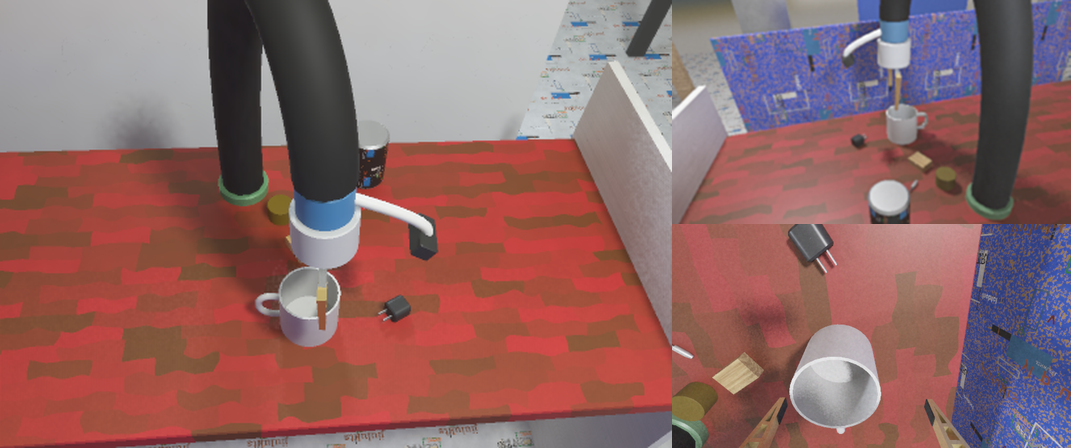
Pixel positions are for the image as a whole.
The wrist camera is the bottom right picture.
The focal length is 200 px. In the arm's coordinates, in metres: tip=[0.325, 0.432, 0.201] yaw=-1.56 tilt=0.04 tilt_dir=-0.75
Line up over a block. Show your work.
Block: pixel (738, 373)
Spot straight below the gripper: (854, 342)
Gap right in the image ~ -0.149 m
Gap up in the image ~ -0.038 m
Image right, in the arm's axes = (cos(yaw), sin(yaw)) = (cos(-1.56), sin(-1.56)) = (0.011, -1.000)
Image up, in the arm's axes = (-sin(yaw), cos(yaw)) = (1.000, 0.011)
Move = gap right * image right + gap up * image up = -0.149 * (0.011, -1.000) + (-0.038) * (1.000, 0.011) = (-0.040, 0.149) m
New position = tip + move = (0.325, 0.432) + (-0.040, 0.149) = (0.285, 0.581) m
Distance to move = sqrt((-0.040)**2 + 0.149**2) = 0.154 m
Lined up to begin with (within 0.02 m)? 0.154 >= 0.02, so no
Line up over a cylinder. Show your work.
Cylinder: pixel (692, 402)
Spot straight below the gripper: (854, 342)
Gap right in the image ~ -0.211 m
Gap up in the image ~ -0.074 m
Image right, in the arm's axes = (cos(yaw), sin(yaw)) = (cos(-1.56), sin(-1.56)) = (0.011, -1.000)
Image up, in the arm's axes = (-sin(yaw), cos(yaw)) = (1.000, 0.011)
Move = gap right * image right + gap up * image up = -0.211 * (0.011, -1.000) + (-0.074) * (1.000, 0.011) = (-0.076, 0.210) m
New position = tip + move = (0.325, 0.432) + (-0.076, 0.210) = (0.249, 0.642) m
Distance to move = sqrt((-0.076)**2 + 0.210**2) = 0.223 m
Lined up to begin with (within 0.02 m)? 0.223 >= 0.02, so no
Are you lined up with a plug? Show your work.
Plug: pixel (811, 239)
Spot straight below the gripper: (854, 342)
Gap right in the image ~ -0.039 m
Gap up in the image ~ 0.114 m
Image right, in the arm's axes = (cos(yaw), sin(yaw)) = (cos(-1.56), sin(-1.56)) = (0.011, -1.000)
Image up, in the arm's axes = (-sin(yaw), cos(yaw)) = (1.000, 0.011)
Move = gap right * image right + gap up * image up = -0.039 * (0.011, -1.000) + 0.114 * (1.000, 0.011) = (0.114, 0.040) m
New position = tip + move = (0.325, 0.432) + (0.114, 0.040) = (0.439, 0.472) m
Distance to move = sqrt(0.114**2 + 0.040**2) = 0.121 m
Lined up (within 0.02 m)? 0.121 >= 0.02, so no
